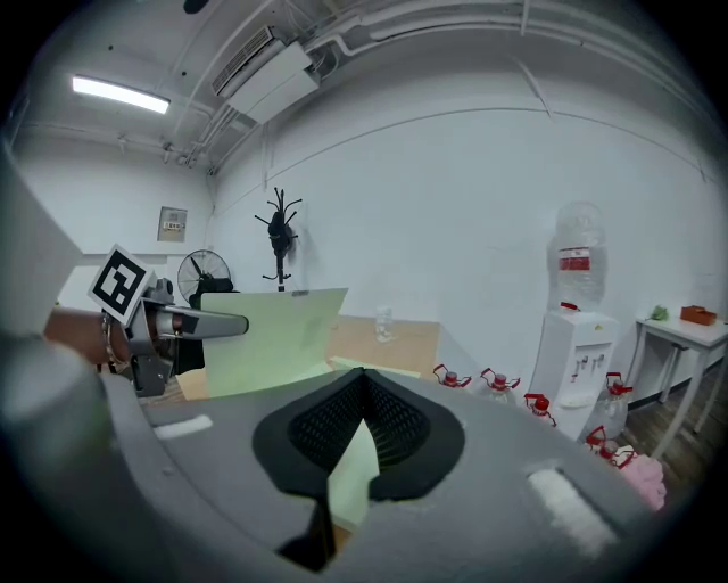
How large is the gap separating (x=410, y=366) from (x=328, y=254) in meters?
0.98

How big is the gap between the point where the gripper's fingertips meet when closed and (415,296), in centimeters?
92.4

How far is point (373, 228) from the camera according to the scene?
3.494 ft

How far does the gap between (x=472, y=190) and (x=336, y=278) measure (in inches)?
40.27

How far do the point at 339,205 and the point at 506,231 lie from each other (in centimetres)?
106.7

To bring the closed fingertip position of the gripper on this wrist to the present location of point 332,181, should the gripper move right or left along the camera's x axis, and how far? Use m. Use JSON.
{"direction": "left", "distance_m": 0.232}

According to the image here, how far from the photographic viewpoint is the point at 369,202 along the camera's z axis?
106.5 cm

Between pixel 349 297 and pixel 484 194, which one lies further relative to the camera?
pixel 349 297

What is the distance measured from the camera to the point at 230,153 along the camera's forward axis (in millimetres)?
1820

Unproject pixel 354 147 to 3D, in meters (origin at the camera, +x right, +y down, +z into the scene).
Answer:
(-0.074, -1.055, 1.084)

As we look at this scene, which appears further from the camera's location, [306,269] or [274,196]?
[274,196]

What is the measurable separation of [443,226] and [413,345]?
2.189 ft

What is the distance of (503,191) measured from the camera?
0.71m

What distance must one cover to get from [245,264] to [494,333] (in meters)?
2.37

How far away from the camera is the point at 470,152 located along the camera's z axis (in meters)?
0.76

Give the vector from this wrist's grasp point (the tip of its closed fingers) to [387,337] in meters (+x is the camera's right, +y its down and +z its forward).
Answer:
(0.102, 0.152, 0.585)

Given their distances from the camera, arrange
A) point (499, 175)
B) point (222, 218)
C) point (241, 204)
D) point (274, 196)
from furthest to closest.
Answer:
point (222, 218) → point (241, 204) → point (274, 196) → point (499, 175)

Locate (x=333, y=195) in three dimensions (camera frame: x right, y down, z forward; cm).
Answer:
(-22.6, -68.9, 118.2)

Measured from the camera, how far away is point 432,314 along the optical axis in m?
0.94

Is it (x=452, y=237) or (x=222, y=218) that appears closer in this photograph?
(x=452, y=237)

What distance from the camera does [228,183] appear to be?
78.36 inches

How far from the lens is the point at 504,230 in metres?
0.74

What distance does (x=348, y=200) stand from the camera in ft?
3.71

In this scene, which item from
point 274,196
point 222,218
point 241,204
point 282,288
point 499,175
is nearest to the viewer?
point 499,175

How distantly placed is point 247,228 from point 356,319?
171.0 centimetres

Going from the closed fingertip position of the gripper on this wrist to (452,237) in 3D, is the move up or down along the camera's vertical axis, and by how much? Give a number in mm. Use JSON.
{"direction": "up", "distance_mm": 330}

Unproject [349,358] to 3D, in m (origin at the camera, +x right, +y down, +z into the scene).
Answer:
(-0.049, 0.239, 0.559)
